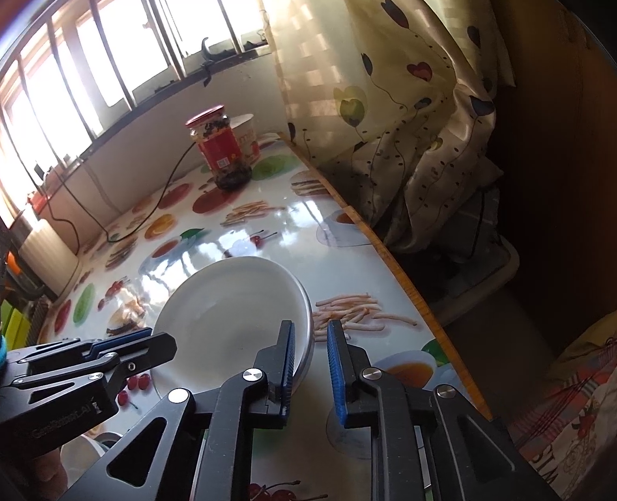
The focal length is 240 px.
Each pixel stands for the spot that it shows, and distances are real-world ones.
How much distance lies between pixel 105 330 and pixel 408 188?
0.532 m

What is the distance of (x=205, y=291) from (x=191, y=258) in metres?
0.142

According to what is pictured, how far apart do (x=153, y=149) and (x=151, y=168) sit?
0.173 ft

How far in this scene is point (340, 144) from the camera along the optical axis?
42.7cm

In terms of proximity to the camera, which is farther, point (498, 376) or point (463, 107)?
point (498, 376)

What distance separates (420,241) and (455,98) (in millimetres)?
282

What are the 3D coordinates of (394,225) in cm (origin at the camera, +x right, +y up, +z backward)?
(16.4, 4.8, -44.0)

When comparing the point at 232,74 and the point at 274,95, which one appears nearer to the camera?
the point at 232,74

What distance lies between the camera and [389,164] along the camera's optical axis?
1.294 feet

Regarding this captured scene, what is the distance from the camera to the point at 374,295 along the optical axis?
182 millimetres

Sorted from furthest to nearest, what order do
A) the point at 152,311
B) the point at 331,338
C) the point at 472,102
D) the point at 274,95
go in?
the point at 274,95 → the point at 472,102 → the point at 152,311 → the point at 331,338

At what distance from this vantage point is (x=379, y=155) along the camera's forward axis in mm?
393

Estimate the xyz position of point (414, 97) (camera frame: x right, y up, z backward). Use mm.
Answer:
(190, 279, -346)

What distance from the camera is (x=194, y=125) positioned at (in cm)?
29.4

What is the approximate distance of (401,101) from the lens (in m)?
0.349

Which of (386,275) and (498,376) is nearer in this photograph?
(386,275)

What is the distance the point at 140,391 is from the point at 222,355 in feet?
0.418

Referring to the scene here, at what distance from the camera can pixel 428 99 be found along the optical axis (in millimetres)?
341

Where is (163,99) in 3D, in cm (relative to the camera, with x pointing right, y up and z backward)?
(-33.0, 35.6, -40.5)

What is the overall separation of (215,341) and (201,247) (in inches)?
6.71

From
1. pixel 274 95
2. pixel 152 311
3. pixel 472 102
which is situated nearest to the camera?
pixel 152 311

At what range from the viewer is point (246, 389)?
2.62 inches

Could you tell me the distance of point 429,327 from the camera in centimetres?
15.1
